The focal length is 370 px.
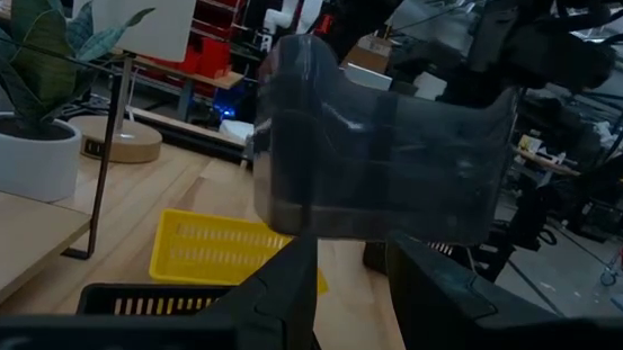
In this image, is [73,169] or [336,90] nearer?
[336,90]

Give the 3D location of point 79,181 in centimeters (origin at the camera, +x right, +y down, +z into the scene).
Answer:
(-29.4, 0.9, 46.9)

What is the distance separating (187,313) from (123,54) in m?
0.45

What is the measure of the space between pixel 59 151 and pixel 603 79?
521 millimetres

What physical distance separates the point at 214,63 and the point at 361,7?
7.177 feet

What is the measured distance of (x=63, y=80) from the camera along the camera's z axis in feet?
1.33

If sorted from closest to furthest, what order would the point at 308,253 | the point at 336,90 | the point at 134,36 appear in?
the point at 308,253 < the point at 336,90 < the point at 134,36

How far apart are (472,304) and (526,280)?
8.723 ft

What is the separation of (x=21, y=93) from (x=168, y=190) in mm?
196

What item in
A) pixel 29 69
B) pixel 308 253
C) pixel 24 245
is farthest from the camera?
pixel 29 69

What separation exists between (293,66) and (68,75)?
33.2cm

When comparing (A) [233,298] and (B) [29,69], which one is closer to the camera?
(A) [233,298]

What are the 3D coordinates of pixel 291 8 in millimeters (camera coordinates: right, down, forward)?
(-140, -1174, 2602)

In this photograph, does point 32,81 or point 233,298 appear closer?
point 233,298

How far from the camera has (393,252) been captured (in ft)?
0.32

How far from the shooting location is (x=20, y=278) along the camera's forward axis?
253 mm

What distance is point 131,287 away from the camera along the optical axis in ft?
0.86

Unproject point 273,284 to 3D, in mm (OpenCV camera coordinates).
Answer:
(-7, 21, 70)

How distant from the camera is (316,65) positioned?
19.7 cm

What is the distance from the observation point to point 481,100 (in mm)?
309

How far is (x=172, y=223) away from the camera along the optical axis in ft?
1.24

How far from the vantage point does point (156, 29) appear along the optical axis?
56.2 centimetres

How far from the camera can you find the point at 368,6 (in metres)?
0.54
